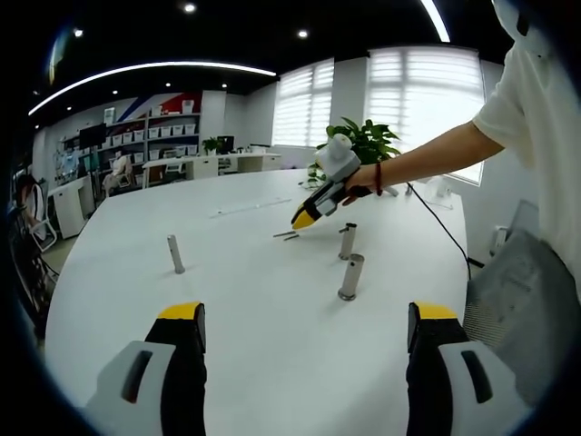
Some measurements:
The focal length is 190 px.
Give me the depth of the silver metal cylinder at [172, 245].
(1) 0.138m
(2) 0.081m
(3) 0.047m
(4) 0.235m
(4)
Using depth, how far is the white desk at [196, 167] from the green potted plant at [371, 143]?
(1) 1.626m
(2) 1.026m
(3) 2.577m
(3)
